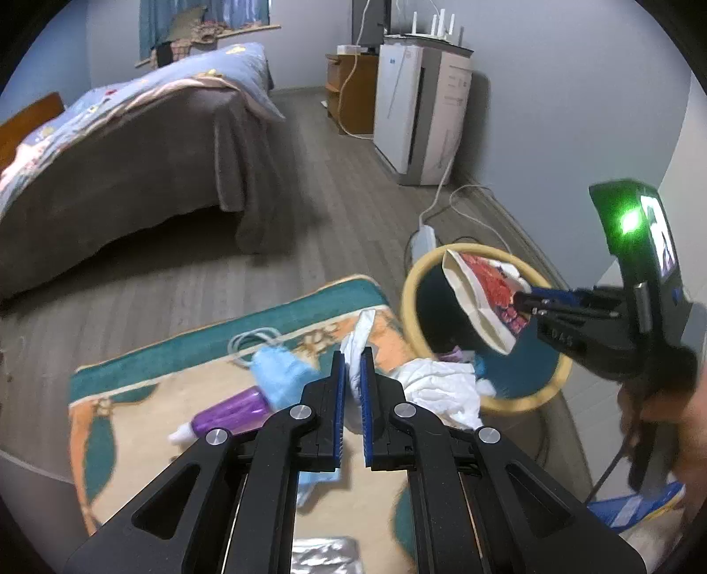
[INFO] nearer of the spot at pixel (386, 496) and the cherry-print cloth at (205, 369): not in this picture
[INFO] estimated depth of the spot at pixel (159, 140) (cm): 46.5
[INFO] power strip in frame: true
[INFO] white crumpled tissue in frame: true
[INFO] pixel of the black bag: no black bag in this image
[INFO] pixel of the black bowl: black bowl not visible
[INFO] estimated 3D distance, the spot at pixel (430, 186) to the patterned mat at (146, 398) (cm): 111.0
[INFO] the spot at pixel (138, 171) depth (cm): 49.1
